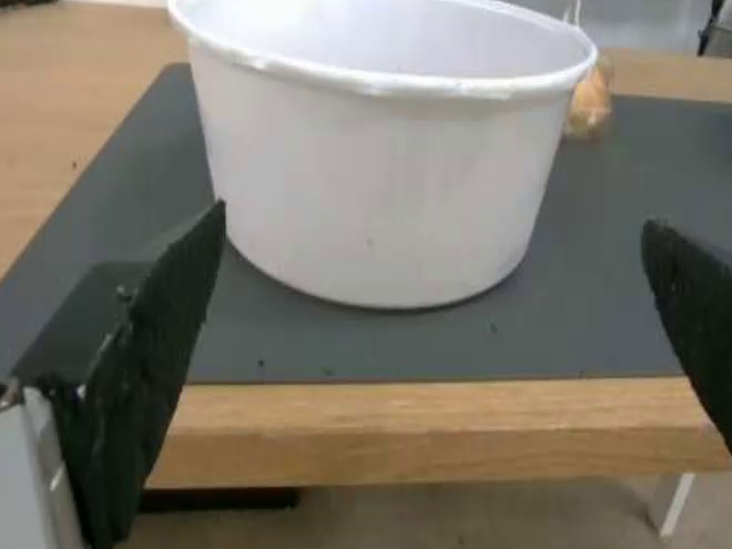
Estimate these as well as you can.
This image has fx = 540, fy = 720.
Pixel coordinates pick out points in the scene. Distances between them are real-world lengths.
Measured point to point, pixel column 586, row 516 and pixel column 700, row 419 are 107.4 centimetres apart.
Measured point to point, pixel column 460, row 366 and the white bowl near column 378, row 134 are 8.8 centimetres apart.
Measured point to point, pixel column 233, row 535 and pixel column 489, row 499 are 55.1 centimetres apart.
Measured point to point, pixel column 379, row 531 and pixel column 394, row 166 are 101.2 centimetres apart.
